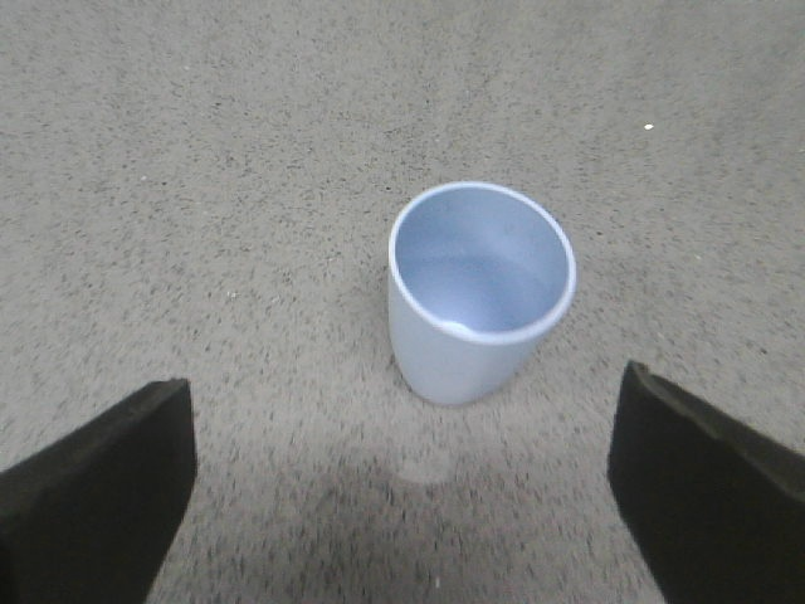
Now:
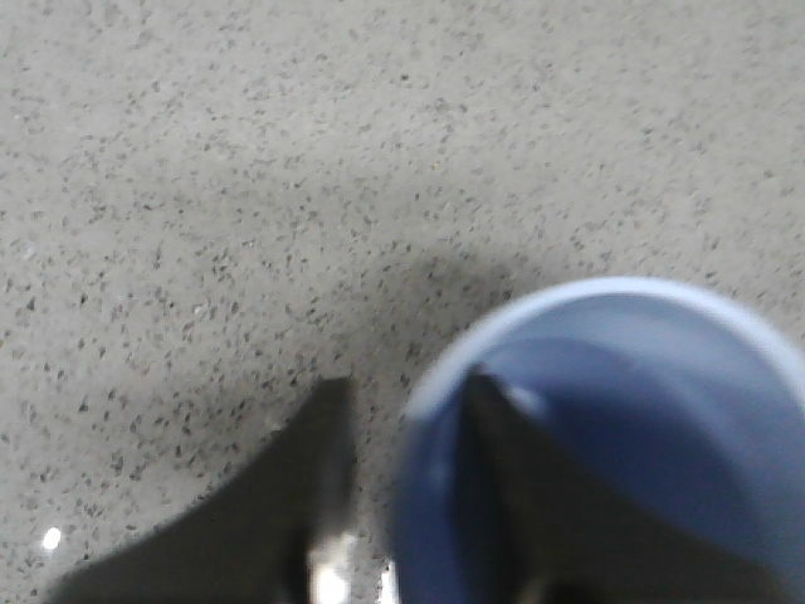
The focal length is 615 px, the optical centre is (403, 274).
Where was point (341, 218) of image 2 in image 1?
[354, 254]
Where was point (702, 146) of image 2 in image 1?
[560, 218]
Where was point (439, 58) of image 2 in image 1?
[408, 177]
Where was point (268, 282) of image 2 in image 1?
[313, 286]
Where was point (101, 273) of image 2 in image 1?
[220, 281]
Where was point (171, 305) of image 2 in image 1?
[258, 297]
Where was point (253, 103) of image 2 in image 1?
[305, 199]
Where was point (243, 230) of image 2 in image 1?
[299, 260]
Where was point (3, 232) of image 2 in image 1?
[167, 261]
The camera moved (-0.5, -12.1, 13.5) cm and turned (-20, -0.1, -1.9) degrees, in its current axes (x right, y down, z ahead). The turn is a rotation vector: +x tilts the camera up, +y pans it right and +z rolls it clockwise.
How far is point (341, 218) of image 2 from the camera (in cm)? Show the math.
Match in image 1: (354, 254)
Lens distortion: small
With the camera's turn undone = (354, 254) rotated by (20, 0.1, 1.9) degrees = (356, 25)
Disparity in y = 25 - 218 = -193 px
Pixels from centre = 25 - 274 = -249 px
Depth = (focal length × move down - pixels from centre × move ahead) / disparity = (615 × (-12.1) - (-249) × 13.5) / (-193) = (-7441.5 - (-3361.5)) / (-193) = -4080 / (-193) = 21.1 cm
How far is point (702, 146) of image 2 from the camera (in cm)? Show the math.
Match in image 1: (560, 218)
Lens distortion: small
With the camera's turn undone = (560, 218) rotated by (20, 0.1, 1.9) degrees = (583, -9)
Disparity in y = -9 - 146 = -155 px
Pixels from centre = -9 - 274 = -283 px
Depth = (focal length × move down - pixels from centre × move ahead) / disparity = (615 × (-12.1) - (-283) × 13.5) / (-155) = (-7441.5 - (-3820.5)) / (-155) = -3621 / (-155) = 23.4 cm
